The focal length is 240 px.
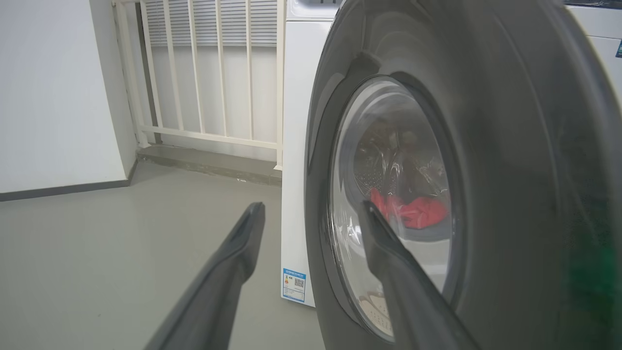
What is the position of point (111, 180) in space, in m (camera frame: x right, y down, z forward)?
(-1.202, -0.045, 1.388)

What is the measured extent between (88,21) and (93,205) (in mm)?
931

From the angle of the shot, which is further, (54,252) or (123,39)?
(123,39)

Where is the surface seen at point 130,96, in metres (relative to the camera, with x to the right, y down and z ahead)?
(-1.156, -0.587, 1.471)

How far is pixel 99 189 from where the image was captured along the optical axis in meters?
1.382

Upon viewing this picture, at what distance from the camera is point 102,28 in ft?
3.863

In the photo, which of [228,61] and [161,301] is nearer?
[161,301]

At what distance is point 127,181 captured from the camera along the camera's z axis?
4.726 ft

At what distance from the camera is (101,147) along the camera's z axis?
4.297ft

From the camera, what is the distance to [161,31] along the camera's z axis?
4.348 ft

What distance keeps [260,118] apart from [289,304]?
3.536 ft

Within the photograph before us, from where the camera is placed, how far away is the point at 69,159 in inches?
50.62

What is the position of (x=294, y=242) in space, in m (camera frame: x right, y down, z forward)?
(-0.043, 0.143, 0.618)

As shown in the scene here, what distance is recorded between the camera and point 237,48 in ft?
4.264

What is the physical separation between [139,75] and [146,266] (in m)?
1.281

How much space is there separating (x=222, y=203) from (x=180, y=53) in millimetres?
937

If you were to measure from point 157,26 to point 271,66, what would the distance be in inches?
28.54

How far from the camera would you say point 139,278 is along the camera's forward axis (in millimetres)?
786

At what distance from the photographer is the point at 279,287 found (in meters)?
0.777

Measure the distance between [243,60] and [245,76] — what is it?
0.267ft

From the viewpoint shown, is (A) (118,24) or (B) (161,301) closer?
(B) (161,301)
